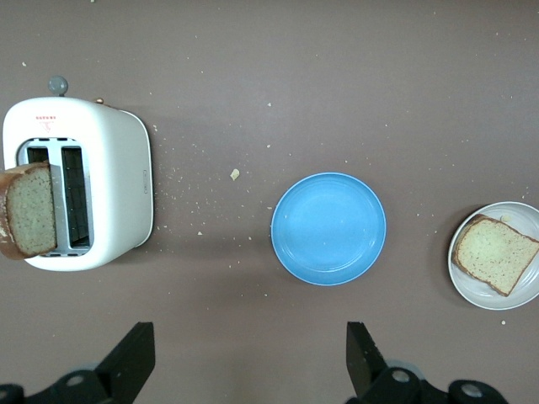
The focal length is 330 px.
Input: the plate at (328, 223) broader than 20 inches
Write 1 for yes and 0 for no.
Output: 0
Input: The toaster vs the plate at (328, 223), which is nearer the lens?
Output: the toaster
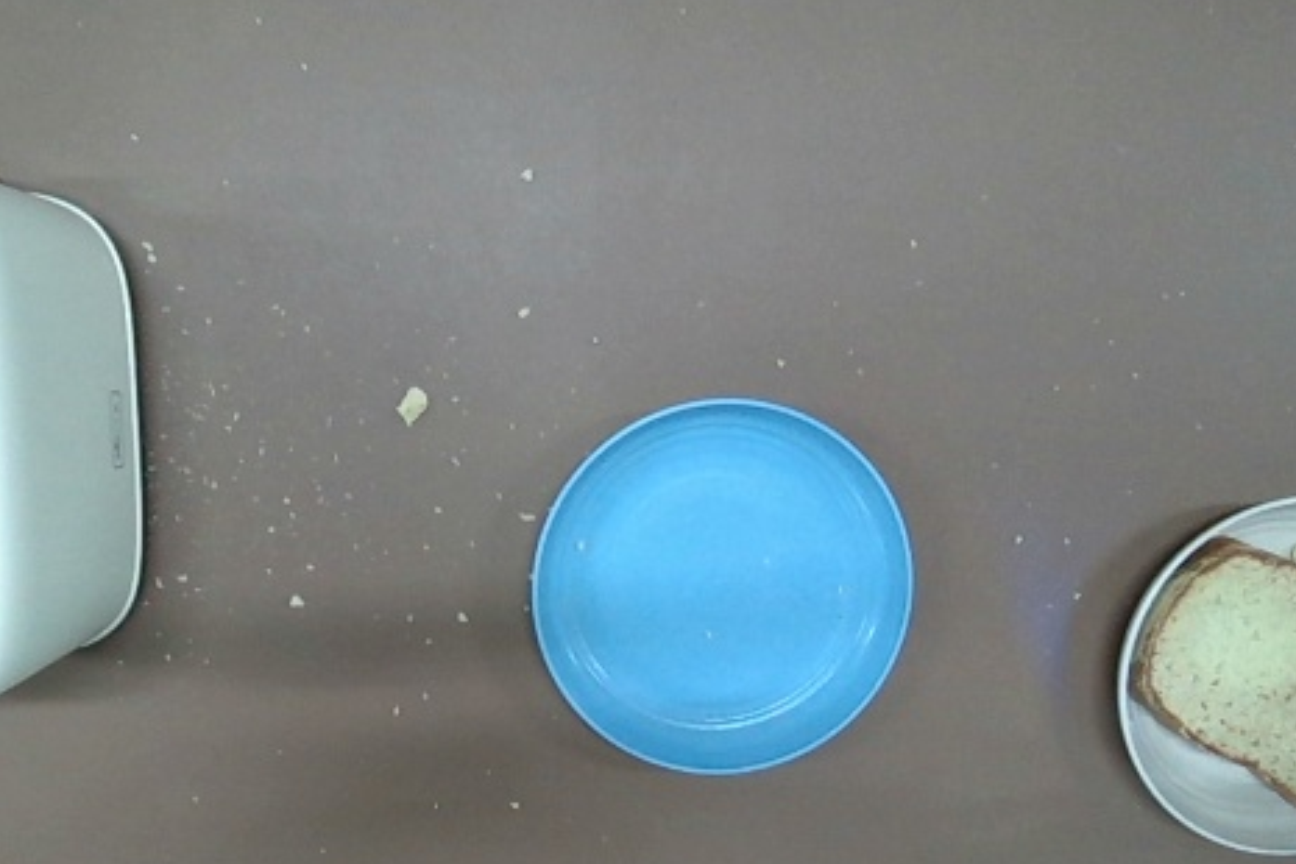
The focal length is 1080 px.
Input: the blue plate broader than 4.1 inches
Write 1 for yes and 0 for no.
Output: 1
